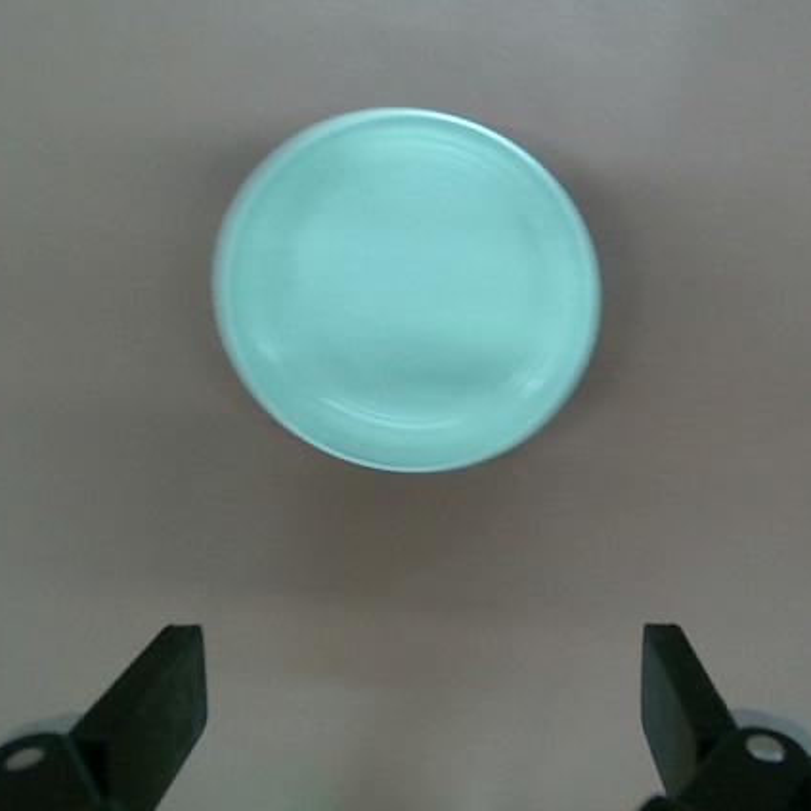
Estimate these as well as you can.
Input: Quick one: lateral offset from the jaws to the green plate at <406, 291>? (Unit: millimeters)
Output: 26 left
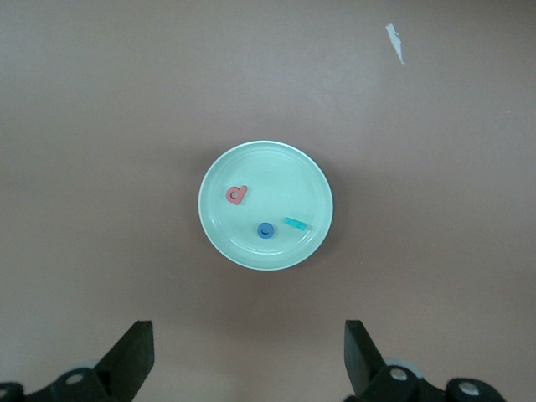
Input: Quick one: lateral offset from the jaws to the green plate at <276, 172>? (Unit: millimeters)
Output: 19 right
